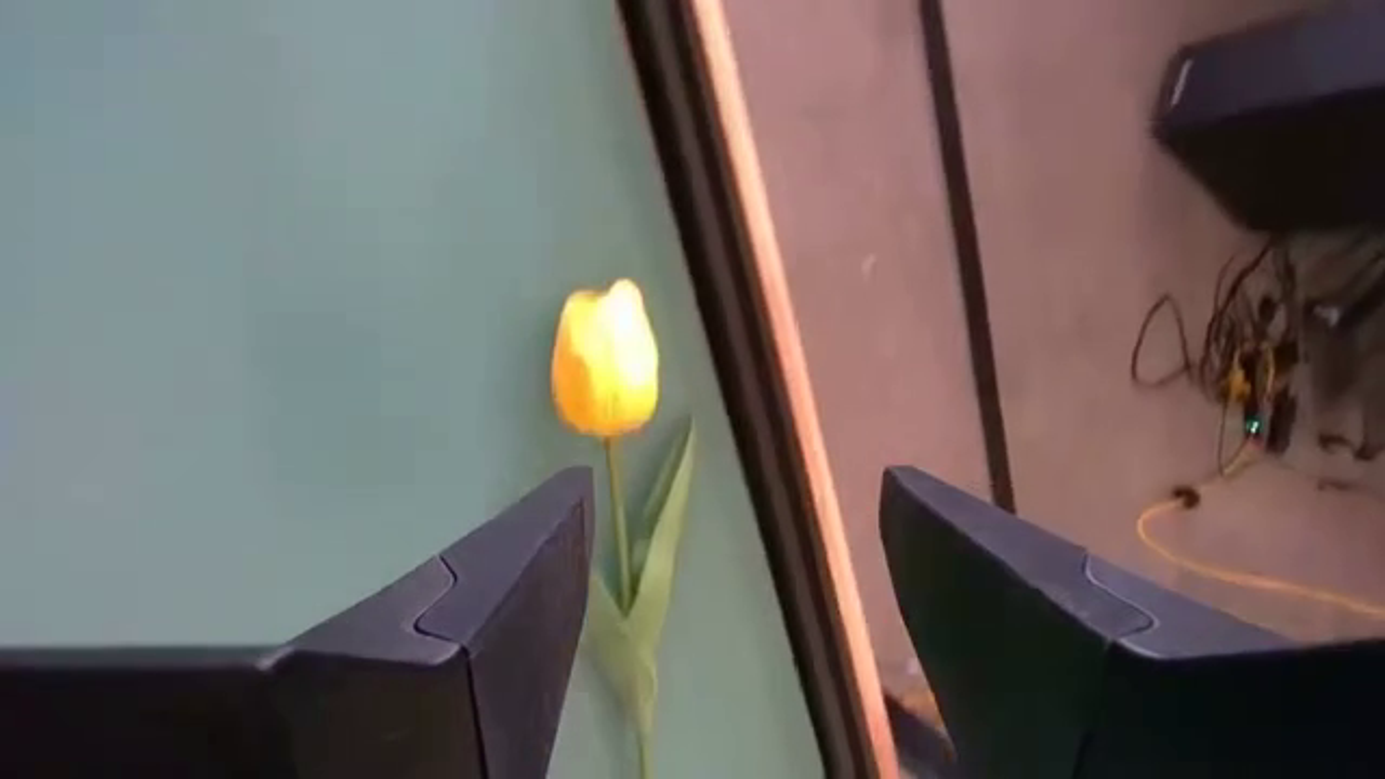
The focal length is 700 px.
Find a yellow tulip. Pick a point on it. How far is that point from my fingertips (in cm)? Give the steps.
Where the fingertips would meet: at (757, 501), depth ~ 10.9 cm
Yellow tulip: at (602, 349), depth ~ 23.3 cm
Ahead = object depth - fingertip depth = 23.3 - 10.9 = 12.4 cm
Right of the fingertips ~ -3.9 cm
Down from the fingertips ~ -2.9 cm
Distance = sqrt(ahead**2 + right**2 + down**2) = sqrt(12.4**2 + (-3.9)**2 + (-2.9)**2) = 13.3 cm
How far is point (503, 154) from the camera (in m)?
0.23
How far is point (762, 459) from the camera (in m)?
0.28
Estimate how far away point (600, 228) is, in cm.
25.0
